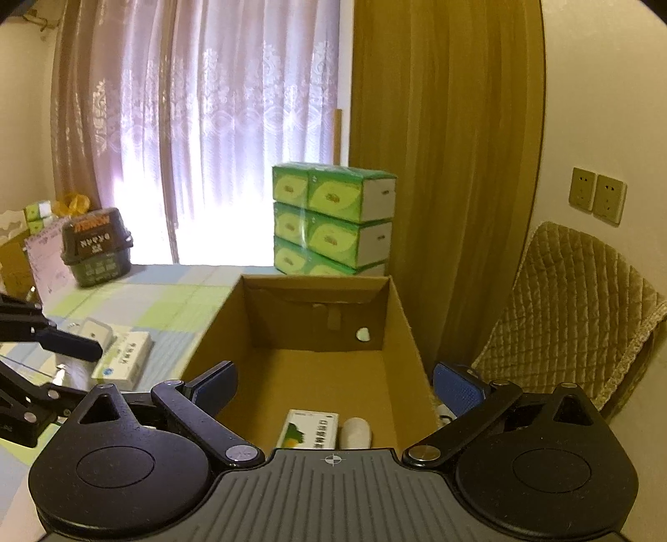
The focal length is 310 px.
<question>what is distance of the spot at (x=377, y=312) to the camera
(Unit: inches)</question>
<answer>Looks like 17.3 inches.</answer>
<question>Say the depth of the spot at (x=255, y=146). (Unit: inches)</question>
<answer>Depth: 53.7 inches.</answer>
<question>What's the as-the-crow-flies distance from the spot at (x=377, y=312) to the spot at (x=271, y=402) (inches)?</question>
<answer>I get 7.5 inches.</answer>
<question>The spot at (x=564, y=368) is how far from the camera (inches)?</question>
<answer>18.5 inches or so.</answer>
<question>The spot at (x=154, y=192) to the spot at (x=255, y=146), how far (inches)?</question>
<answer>23.1 inches</answer>
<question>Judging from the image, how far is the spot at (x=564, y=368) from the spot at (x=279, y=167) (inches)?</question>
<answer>I'd say 27.9 inches.</answer>
